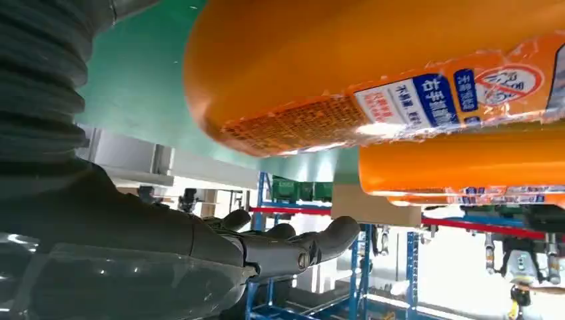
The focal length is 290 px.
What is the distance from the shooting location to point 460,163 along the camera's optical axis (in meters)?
0.251

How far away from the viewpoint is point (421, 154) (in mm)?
270

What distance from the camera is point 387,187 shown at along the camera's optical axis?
0.299 metres

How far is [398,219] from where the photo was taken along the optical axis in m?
0.759

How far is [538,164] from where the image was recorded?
8.81 inches

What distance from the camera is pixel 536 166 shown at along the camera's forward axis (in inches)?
8.84

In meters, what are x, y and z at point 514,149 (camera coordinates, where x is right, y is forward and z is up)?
(0.188, 0.232, 0.010)

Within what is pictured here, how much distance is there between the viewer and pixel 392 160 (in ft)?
0.933

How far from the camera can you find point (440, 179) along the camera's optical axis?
0.869ft
